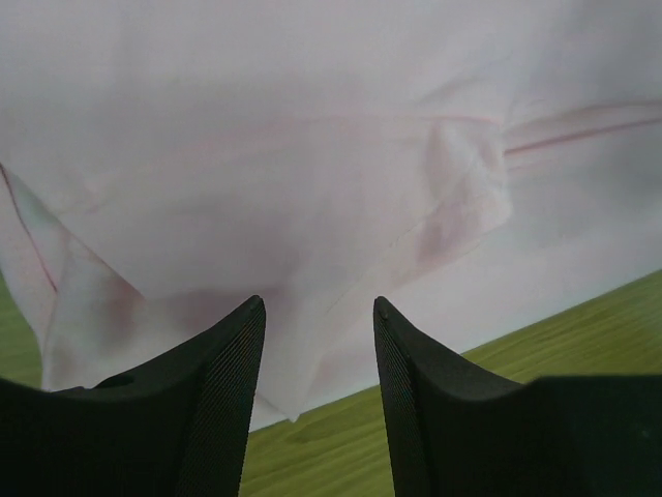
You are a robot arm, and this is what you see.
the point at (393, 223) depth (from camera) ... 206 millimetres
the point at (378, 71) distance from viewpoint ... 178 millimetres
direct distance the point at (570, 316)–the point at (378, 71) ... 232 millimetres
real distance the point at (393, 223) to the point at (640, 171) ... 202 millimetres
